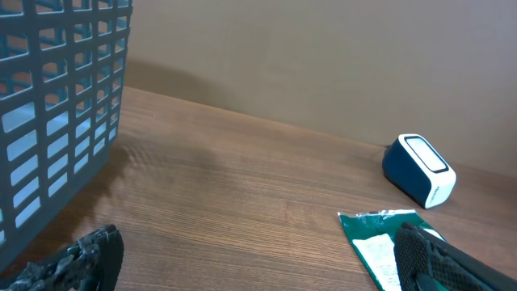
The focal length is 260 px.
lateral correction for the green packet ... right
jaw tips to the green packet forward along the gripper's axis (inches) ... 8.3
